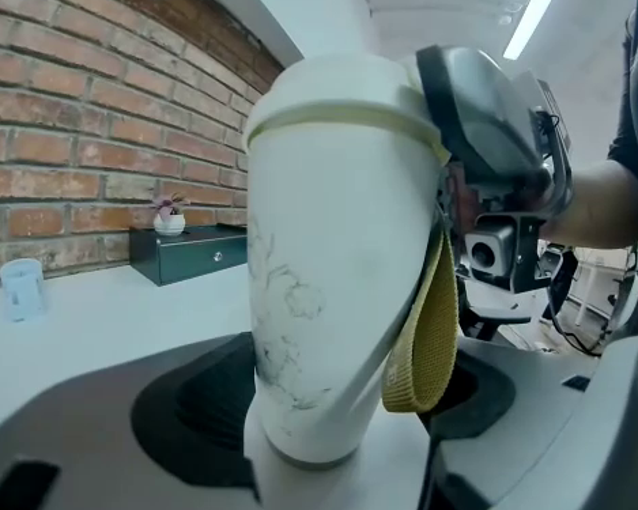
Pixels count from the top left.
The spot at 140,269 sits deeper in the scene than the bottle at 324,242, by 259 mm.
The spot at 150,308 sits deeper in the scene than the spot at 327,309, by 171 mm.
The spot at 280,361 sits deeper in the scene than the spot at 333,189, by 22 mm.
The spot at 221,148 sits deeper in the scene than the spot at 395,332, by 427 mm.
